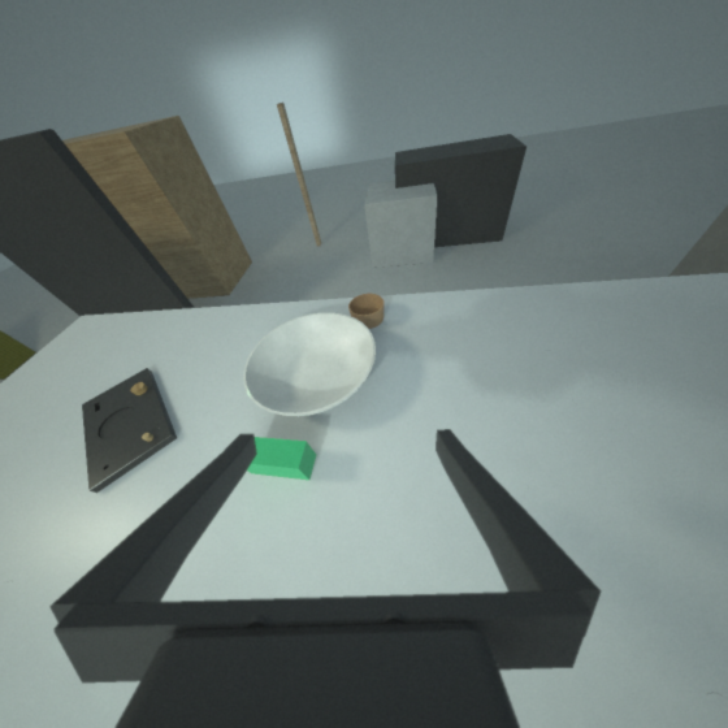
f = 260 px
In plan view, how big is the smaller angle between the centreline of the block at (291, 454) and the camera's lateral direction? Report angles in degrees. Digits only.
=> 8
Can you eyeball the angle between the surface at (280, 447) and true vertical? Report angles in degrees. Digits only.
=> 90
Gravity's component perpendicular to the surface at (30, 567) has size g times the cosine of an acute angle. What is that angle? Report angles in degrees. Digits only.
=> 0
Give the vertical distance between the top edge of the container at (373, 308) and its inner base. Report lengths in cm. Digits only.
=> 2.5
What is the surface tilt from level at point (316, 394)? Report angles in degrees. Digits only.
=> 3
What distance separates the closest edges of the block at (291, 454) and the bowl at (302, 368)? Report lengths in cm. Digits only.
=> 2.5
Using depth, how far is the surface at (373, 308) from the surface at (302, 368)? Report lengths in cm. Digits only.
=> 15.7
